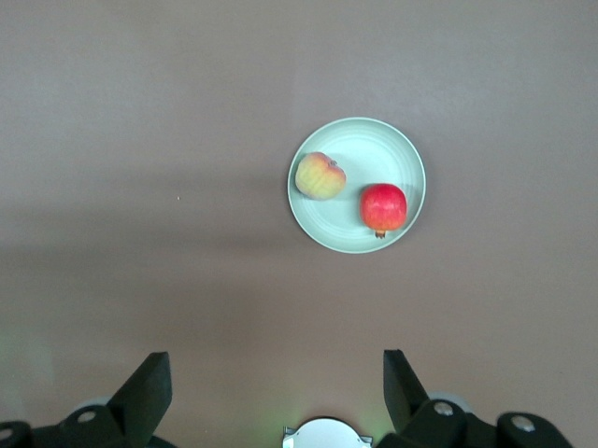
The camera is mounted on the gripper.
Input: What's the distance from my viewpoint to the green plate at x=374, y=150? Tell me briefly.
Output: I'd say 59.7cm.
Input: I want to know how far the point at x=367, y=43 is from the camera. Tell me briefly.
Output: Looks like 56.1cm.
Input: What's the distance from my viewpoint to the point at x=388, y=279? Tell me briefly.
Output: Looks like 65.1cm.
